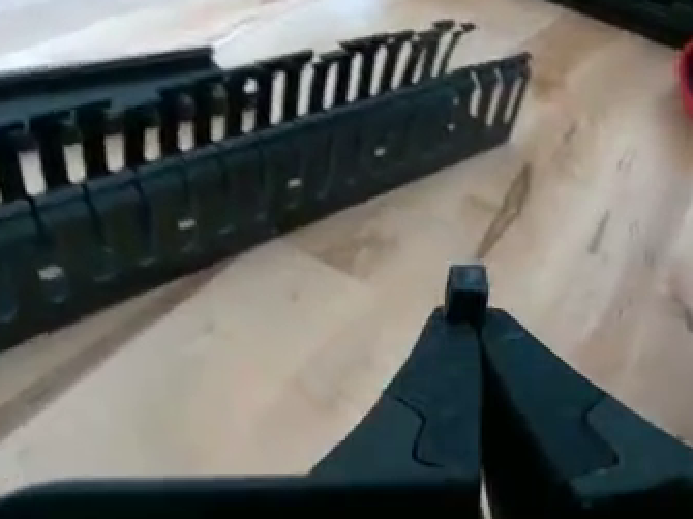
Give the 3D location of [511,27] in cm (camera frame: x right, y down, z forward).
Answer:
(11.5, -16.0, 44.7)

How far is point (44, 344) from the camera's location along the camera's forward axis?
0.700 feet

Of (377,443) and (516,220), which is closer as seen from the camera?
(377,443)

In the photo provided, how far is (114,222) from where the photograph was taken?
20.6 cm

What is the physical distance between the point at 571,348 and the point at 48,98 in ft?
0.821

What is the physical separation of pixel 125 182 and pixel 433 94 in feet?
0.430

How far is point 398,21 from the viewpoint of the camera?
0.431 m

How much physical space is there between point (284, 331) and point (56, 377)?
0.223 feet

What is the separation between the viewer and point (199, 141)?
0.875ft

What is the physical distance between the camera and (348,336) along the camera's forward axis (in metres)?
0.229

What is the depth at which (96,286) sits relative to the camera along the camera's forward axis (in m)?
0.217

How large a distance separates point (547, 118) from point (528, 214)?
0.092 m

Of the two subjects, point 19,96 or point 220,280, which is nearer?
point 220,280

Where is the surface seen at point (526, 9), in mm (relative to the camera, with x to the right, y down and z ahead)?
(134, -186, 478)

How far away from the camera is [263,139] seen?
0.228 meters

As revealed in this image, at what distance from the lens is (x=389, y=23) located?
0.426 m

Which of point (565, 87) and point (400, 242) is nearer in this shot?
point (400, 242)
